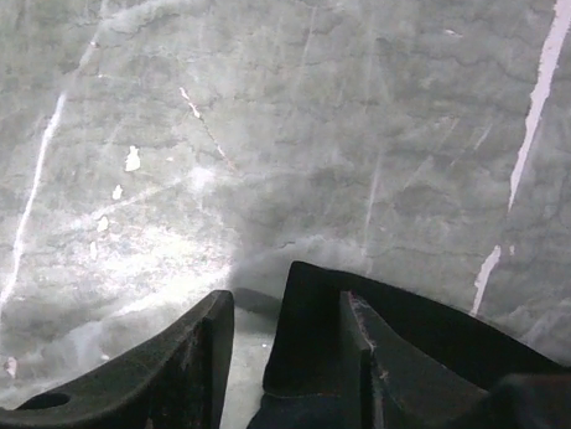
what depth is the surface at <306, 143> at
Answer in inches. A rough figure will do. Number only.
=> 6
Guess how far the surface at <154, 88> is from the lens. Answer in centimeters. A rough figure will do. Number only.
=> 14
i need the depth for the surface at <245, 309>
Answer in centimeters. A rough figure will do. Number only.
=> 16
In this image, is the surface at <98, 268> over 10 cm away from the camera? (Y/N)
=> Y
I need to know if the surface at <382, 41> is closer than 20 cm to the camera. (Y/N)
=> Y
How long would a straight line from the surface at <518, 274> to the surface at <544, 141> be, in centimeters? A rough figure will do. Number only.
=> 4
